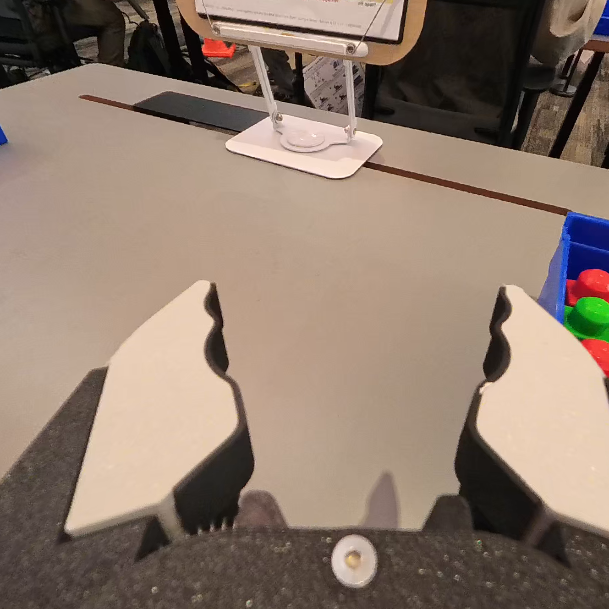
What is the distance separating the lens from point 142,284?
412 mm

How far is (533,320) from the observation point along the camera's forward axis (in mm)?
95

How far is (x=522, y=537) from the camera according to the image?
0.059 m

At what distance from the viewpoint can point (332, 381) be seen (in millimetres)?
313

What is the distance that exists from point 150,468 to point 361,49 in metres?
0.523

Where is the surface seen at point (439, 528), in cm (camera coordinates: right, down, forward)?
(2.1, 3.4, 5.4)

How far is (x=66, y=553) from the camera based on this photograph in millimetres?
59

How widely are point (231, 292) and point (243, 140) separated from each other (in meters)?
0.352

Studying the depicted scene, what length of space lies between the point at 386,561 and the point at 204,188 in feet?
1.798

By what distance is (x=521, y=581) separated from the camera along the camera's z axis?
44 mm

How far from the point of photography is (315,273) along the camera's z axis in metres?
0.407

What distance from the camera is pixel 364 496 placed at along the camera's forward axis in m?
0.250

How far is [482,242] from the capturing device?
16.79 inches

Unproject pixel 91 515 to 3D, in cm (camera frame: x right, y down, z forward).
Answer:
(-3.2, 3.3, 6.3)

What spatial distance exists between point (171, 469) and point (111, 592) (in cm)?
1.9

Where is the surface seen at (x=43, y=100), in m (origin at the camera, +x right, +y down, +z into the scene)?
(-0.483, -0.387, 0.784)
